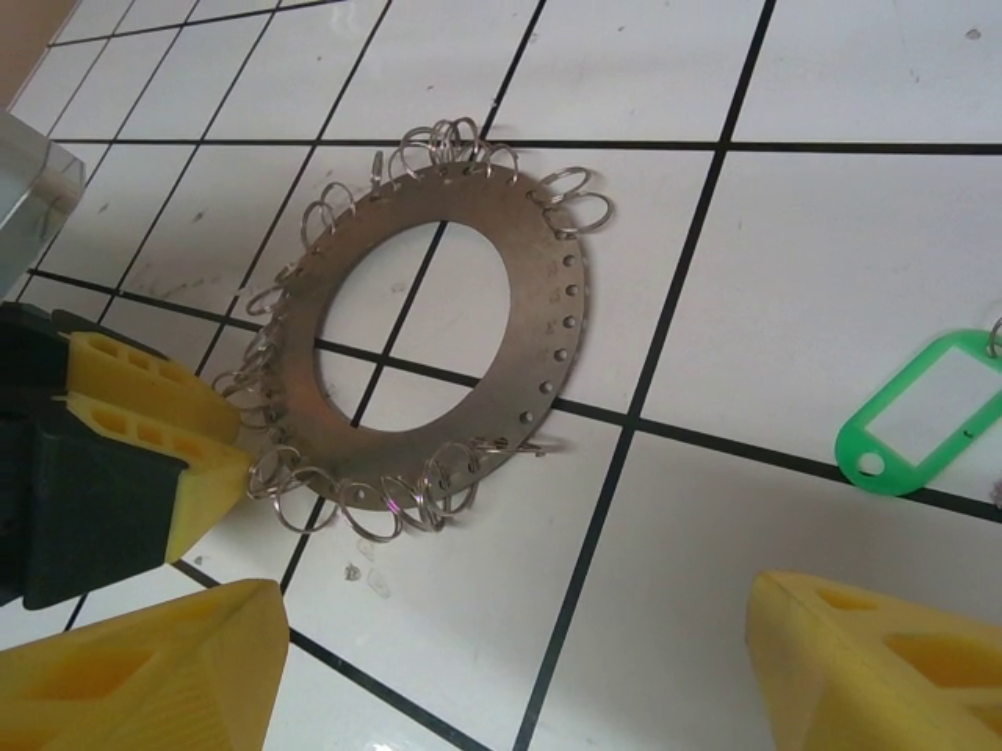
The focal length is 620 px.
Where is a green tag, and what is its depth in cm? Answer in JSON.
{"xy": [924, 402], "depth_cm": 15.1}
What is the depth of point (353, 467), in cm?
21.8
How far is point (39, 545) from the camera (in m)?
0.164
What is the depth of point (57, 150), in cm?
16.5
